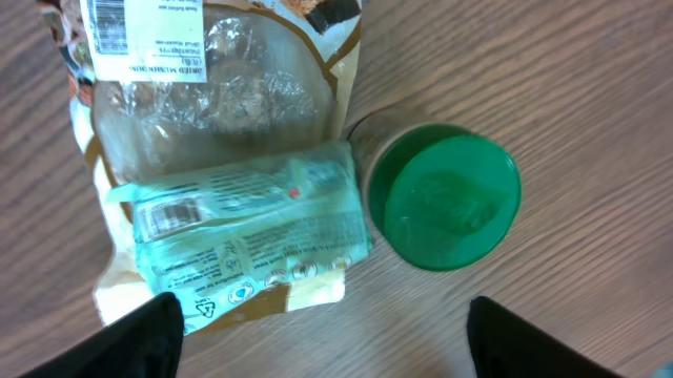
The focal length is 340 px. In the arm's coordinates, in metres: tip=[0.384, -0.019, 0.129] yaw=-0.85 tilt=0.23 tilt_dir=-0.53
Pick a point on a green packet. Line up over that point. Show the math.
Green packet: pixel (250, 225)
Spot straight below the gripper: (298, 202)
Gap right in the picture ≈ -0.024 m
Gap up in the picture ≈ -0.008 m
Picture right, in the arm's axes = (cos(yaw), sin(yaw)) = (cos(-0.85), sin(-0.85)) = (0.660, -0.751)
Picture up, in the arm's axes = (-sin(yaw), cos(yaw)) = (0.751, 0.660)
Move = gap right × picture right + gap up × picture up = -0.024 × (0.660, -0.751) + (-0.008) × (0.751, 0.660) = (-0.022, 0.013) m
Target = tip + move = (0.384, -0.019) + (-0.022, 0.013) = (0.362, -0.006) m
Length of the move = √((-0.022)² + 0.013²) = 0.026 m
Lined up before moving (within 0.02 m)? 0.026 ≥ 0.02, so no
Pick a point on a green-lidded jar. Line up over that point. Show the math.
Green-lidded jar: pixel (440, 179)
Spot straight below the gripper: (298, 202)
Gap right in the picture ≈ 0.056 m
Gap up in the picture ≈ 0.019 m
Picture right, in the arm's axes = (cos(yaw), sin(yaw)) = (cos(-0.85), sin(-0.85)) = (0.660, -0.751)
Picture up, in the arm's axes = (-sin(yaw), cos(yaw)) = (0.751, 0.660)
Move = gap right × picture right + gap up × picture up = 0.056 × (0.660, -0.751) + 0.019 × (0.751, 0.660) = (0.051, -0.030) m
Target = tip + move = (0.384, -0.019) + (0.051, -0.030) = (0.435, -0.049) m
Length of the move = √(0.051² + (-0.030)²) = 0.059 m
Lined up before moving (within 0.02 m)? 0.059 ≥ 0.02, so no
